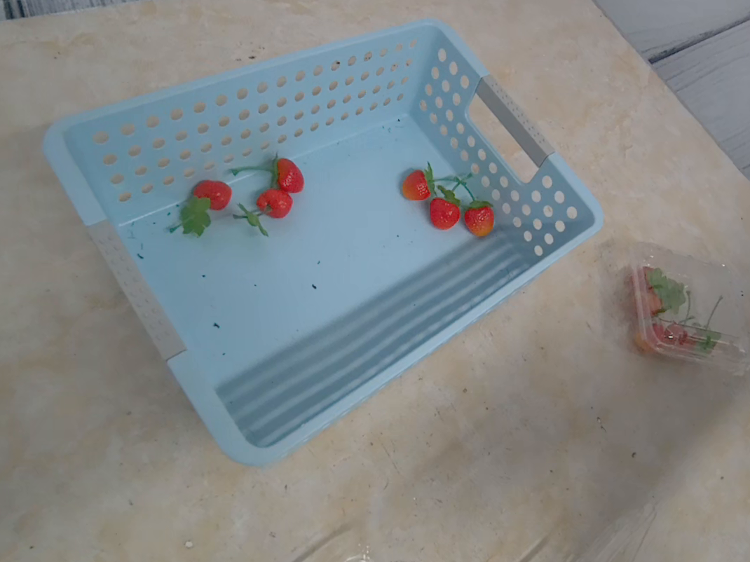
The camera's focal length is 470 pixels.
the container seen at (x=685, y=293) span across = 106 millimeters
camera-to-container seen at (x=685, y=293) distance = 403 millimeters
